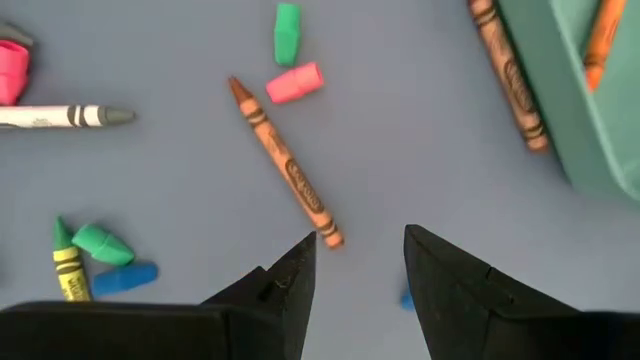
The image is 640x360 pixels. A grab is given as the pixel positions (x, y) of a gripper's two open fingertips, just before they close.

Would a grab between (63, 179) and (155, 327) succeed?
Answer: Yes

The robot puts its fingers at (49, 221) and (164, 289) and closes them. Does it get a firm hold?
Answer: No

